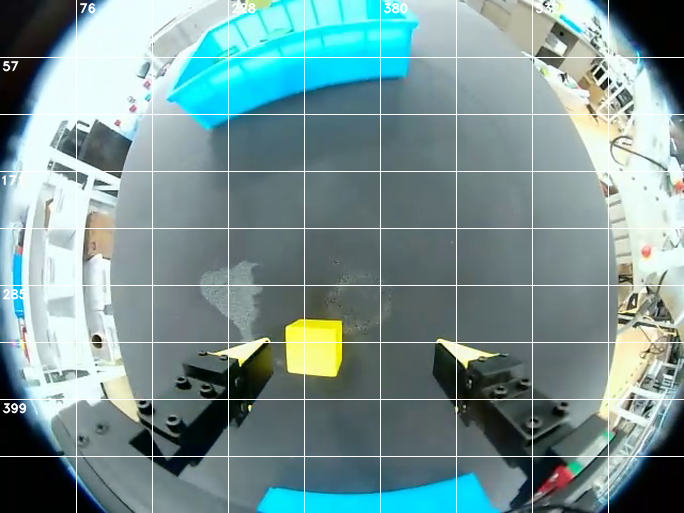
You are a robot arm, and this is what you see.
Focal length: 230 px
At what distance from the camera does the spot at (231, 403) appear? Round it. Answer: 6cm
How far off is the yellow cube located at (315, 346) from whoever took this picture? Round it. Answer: 12cm
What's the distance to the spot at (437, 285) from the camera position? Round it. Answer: 15cm
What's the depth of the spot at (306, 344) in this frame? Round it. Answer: 12cm
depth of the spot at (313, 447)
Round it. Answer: 14cm
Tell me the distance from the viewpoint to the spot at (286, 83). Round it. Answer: 15cm
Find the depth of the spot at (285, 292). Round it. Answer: 16cm
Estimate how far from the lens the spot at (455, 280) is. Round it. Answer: 15cm
